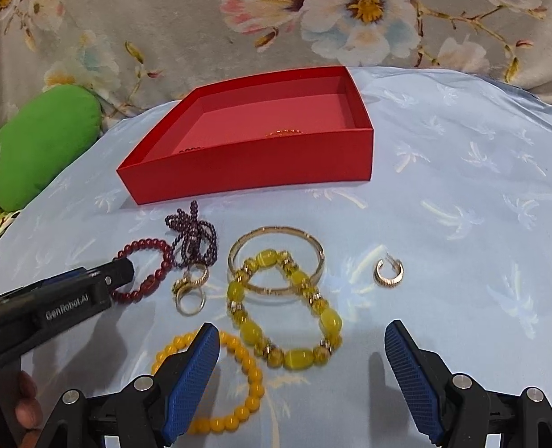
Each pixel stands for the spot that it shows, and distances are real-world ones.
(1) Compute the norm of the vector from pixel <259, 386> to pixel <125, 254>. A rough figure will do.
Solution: 6 inches
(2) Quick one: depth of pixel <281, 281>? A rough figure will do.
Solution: 6 inches
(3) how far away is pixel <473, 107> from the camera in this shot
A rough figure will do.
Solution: 12 inches
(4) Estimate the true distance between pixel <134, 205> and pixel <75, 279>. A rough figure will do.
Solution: 7 inches
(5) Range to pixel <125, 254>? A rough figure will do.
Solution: 8 inches
